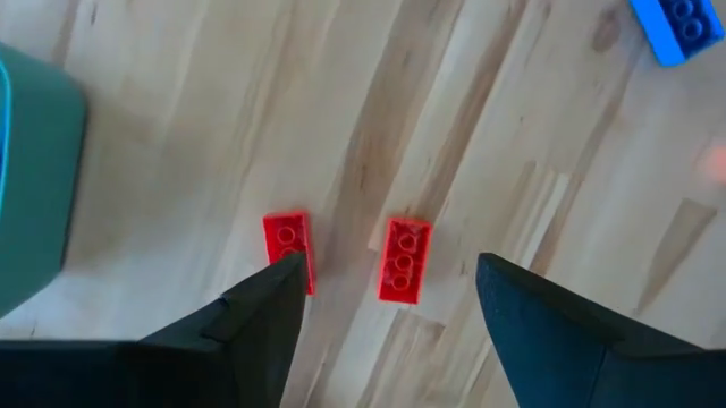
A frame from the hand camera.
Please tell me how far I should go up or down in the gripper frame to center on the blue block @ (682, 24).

8.9 centimeters up

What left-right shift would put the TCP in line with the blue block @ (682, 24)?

21.4 centimeters right

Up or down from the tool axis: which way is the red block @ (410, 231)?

down

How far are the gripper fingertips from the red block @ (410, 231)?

about 17.5 centimeters

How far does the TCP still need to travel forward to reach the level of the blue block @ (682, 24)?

about 19.1 centimeters

